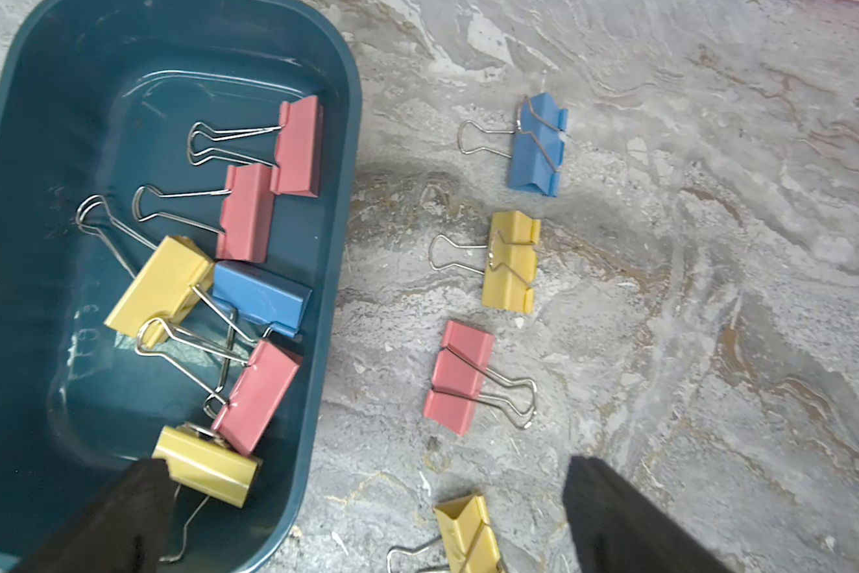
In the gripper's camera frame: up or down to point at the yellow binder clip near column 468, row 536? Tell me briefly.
Nudge it down.

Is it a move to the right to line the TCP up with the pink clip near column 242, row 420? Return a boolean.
False

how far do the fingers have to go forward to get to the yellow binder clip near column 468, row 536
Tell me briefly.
It's 7.3 centimetres.

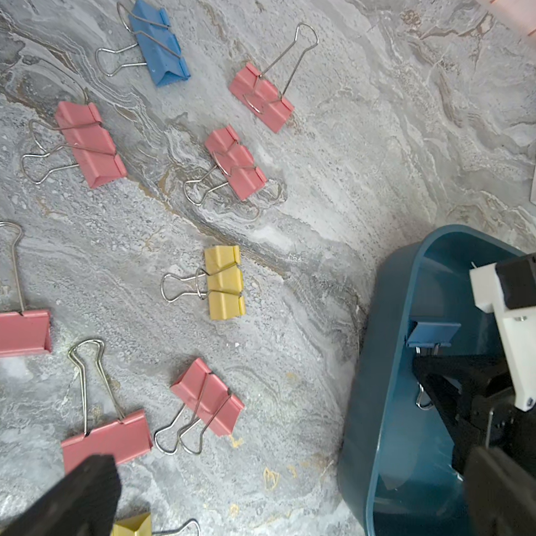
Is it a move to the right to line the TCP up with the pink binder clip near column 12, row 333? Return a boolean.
False

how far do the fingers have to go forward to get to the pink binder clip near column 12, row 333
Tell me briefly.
It's 11.8 centimetres.

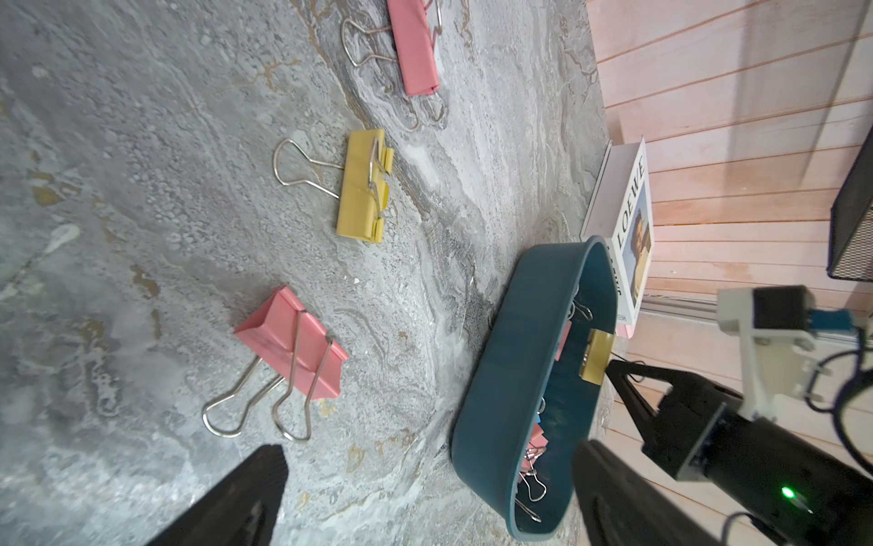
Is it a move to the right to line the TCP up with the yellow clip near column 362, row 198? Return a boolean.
False

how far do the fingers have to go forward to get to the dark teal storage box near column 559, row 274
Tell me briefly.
It's 16.1 centimetres.

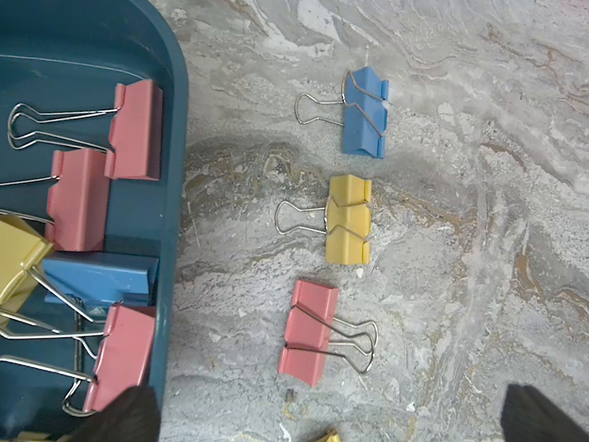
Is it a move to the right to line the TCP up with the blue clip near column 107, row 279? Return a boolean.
False

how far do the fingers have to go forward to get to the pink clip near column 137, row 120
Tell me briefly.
It's 14.1 centimetres.

